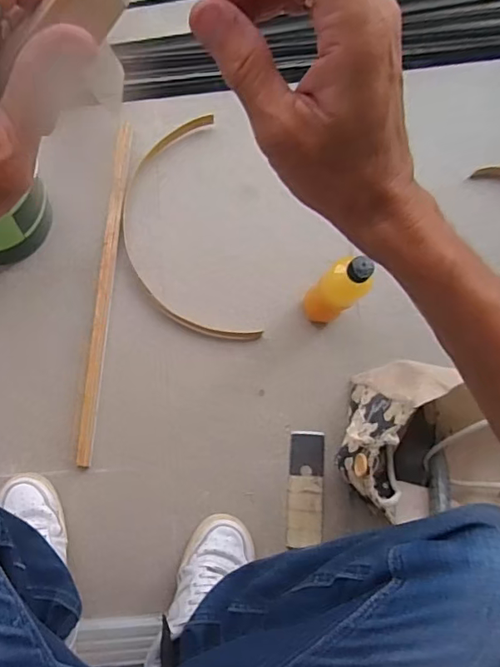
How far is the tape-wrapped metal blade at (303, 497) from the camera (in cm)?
74.6
